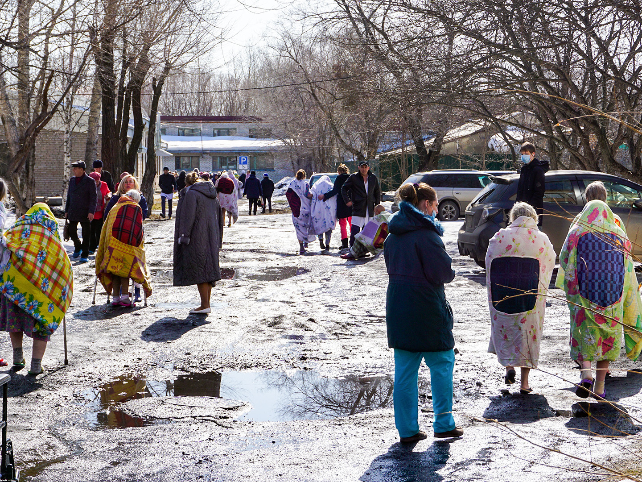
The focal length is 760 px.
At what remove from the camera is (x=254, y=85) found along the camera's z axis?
74.8 metres

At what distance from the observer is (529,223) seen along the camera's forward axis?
19.4ft

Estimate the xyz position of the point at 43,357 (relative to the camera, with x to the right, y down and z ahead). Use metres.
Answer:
(-2.53, 1.06, 6.85)

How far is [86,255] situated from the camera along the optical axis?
14.3 meters

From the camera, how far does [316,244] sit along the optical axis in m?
18.2

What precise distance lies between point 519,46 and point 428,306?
9.05m

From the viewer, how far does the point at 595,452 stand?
4583 millimetres

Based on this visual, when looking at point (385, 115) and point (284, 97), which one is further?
point (284, 97)

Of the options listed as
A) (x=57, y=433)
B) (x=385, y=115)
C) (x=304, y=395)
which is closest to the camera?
(x=57, y=433)

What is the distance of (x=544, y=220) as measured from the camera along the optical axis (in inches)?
463

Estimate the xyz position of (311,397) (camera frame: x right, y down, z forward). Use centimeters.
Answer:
(-8, 127, 611)

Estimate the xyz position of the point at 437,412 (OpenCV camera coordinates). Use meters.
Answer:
(0.77, 1.14, 5.03)

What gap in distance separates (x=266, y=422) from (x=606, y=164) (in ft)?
39.3

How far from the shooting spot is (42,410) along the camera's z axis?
5566mm

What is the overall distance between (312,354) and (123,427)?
8.27 ft

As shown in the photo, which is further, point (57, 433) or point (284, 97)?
point (284, 97)

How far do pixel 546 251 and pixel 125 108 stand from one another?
21049 mm

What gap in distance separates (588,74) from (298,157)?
50.1 metres

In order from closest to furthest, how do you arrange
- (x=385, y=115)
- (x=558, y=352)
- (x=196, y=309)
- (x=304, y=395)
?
(x=304, y=395) → (x=558, y=352) → (x=196, y=309) → (x=385, y=115)

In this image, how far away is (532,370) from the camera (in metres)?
6.60

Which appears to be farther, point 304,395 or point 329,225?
point 329,225

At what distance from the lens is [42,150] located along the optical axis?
41162 millimetres

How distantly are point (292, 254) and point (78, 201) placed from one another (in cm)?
452
